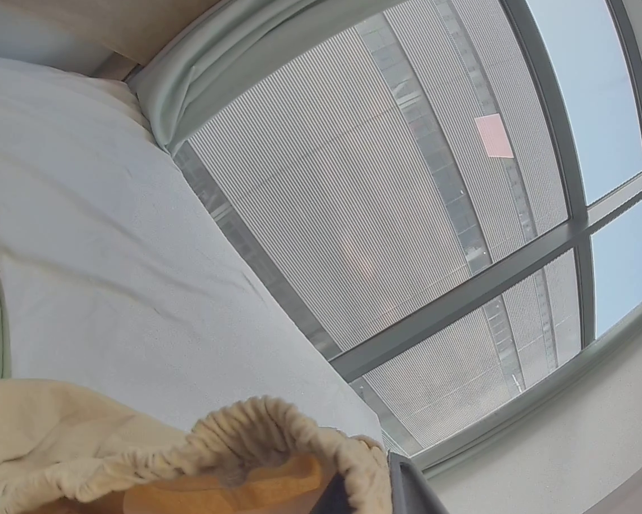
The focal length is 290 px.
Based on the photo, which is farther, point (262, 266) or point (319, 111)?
point (262, 266)

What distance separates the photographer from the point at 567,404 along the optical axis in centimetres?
138.7

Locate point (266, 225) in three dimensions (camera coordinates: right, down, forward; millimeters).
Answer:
(-231, -132, 1255)

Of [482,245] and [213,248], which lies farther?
[482,245]

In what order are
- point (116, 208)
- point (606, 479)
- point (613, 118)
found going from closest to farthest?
point (116, 208), point (606, 479), point (613, 118)

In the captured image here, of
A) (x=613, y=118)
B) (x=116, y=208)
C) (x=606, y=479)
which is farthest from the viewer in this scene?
(x=613, y=118)

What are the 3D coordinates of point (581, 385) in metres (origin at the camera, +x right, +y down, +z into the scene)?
(1.822, 0.854, 1.413)

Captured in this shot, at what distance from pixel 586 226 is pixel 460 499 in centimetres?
190.9

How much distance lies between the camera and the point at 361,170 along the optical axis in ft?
3.969

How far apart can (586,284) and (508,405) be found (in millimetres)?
987

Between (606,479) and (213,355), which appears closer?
(213,355)

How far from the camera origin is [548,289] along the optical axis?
4.583 feet

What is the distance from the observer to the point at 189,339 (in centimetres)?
59.8

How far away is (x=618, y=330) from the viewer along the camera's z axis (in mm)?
1410

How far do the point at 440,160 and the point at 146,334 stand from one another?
48.92 inches

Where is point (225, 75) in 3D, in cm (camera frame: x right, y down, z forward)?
(-34.1, -62.5, 94.1)

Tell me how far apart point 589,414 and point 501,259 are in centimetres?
129.3

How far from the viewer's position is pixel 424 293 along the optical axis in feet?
4.744

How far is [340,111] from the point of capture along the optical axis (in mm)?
1122

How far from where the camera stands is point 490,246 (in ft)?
4.546

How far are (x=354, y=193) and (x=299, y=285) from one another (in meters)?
0.481

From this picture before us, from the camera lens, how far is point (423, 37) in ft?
3.382

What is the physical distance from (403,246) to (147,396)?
1184 millimetres
